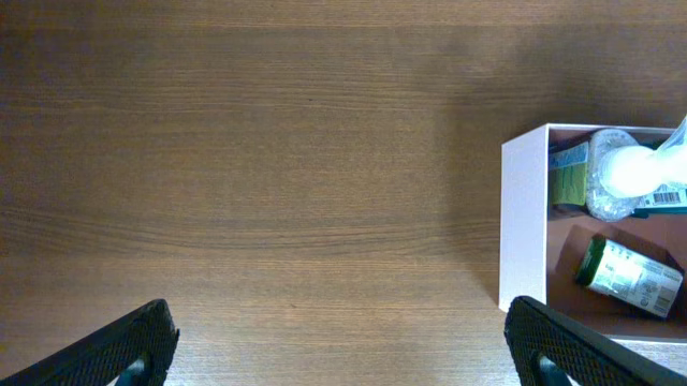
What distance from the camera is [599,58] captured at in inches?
16.31

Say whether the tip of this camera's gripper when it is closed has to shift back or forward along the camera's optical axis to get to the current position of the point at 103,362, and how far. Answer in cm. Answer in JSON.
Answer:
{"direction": "back", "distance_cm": 2.7}

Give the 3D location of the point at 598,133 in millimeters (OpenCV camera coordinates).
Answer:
(227, -54, 311)

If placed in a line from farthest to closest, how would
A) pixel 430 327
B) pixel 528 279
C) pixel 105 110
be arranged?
1. pixel 105 110
2. pixel 430 327
3. pixel 528 279

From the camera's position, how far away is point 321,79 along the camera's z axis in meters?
0.420

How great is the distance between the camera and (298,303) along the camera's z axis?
40.0 centimetres

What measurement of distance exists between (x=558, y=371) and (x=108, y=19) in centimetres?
56.0

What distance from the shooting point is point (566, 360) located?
0.236ft

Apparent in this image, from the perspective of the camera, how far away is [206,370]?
396 mm

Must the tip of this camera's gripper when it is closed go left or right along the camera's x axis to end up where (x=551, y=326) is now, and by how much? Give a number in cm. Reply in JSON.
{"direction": "right", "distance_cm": 4.6}

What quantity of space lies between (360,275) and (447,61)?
27.4cm

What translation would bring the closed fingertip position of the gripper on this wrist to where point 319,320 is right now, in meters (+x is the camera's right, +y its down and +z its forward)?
(-0.030, 0.111, 0.303)

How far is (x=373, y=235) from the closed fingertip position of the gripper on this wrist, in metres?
0.310

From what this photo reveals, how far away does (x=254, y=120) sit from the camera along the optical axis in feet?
1.370

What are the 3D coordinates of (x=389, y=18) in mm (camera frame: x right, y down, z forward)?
(52, -214, 424)

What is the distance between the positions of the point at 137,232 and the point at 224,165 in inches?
5.11

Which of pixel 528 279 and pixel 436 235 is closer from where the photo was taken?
pixel 528 279

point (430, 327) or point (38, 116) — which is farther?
point (38, 116)

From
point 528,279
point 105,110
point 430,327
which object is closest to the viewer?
point 528,279

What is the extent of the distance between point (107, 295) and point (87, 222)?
0.297 feet

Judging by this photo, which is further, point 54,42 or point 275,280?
point 54,42

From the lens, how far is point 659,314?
1.210 feet

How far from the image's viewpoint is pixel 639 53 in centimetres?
41.4

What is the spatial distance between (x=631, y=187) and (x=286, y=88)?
14.06 inches

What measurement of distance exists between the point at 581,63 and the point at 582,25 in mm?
49

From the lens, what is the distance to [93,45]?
431 millimetres

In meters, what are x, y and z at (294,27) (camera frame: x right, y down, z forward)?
(-0.064, -0.204, 0.426)
